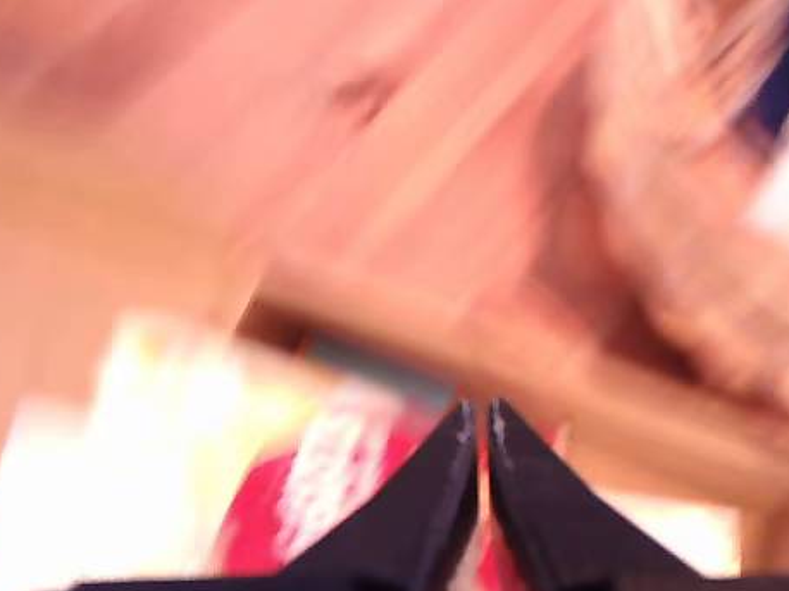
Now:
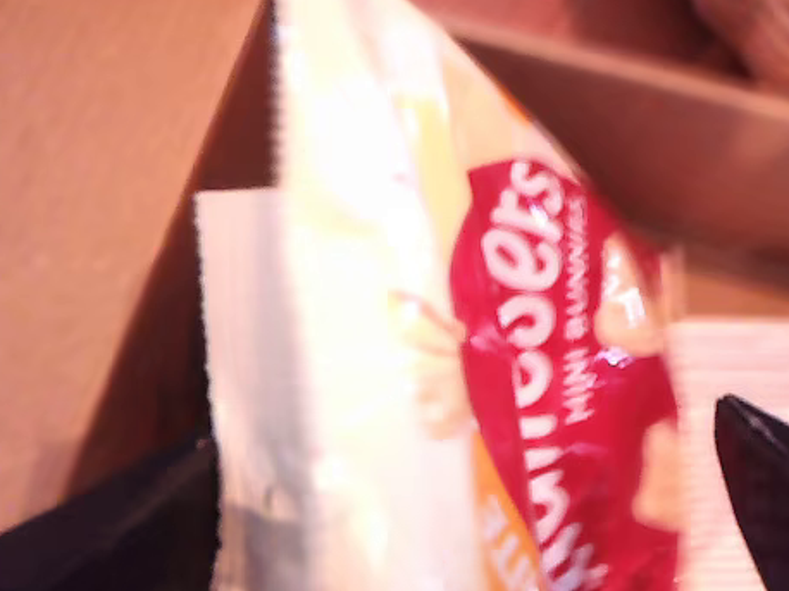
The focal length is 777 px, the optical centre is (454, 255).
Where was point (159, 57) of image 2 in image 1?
[208, 307]
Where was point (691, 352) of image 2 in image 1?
hidden
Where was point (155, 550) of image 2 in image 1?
on the gripper
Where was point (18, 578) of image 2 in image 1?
on the gripper
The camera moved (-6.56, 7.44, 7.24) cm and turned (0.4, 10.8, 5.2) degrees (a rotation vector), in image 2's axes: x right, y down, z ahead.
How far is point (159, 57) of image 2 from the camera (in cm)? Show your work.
Same point in image 1: (208, 307)
Lens distortion: small
Without the rotation = (208, 307) rotated by (-0.4, -10.8, -5.2) degrees = (41, 348)
Disparity in y = 348 - 57 = 291 px
Pixels from centre = 348 - 255 = 93 px
Depth = (focal length * move down - pixels from centre * move ahead) / disparity = (777 * 7.44 - 93 * 7.24) / 291 = (5780.88 - 673.32) / 291 = 5107.56 / 291 = 17.6 cm
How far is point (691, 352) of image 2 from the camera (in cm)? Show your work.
Same point in image 1: hidden, so can't triangulate
Depth ~ 22.3 cm
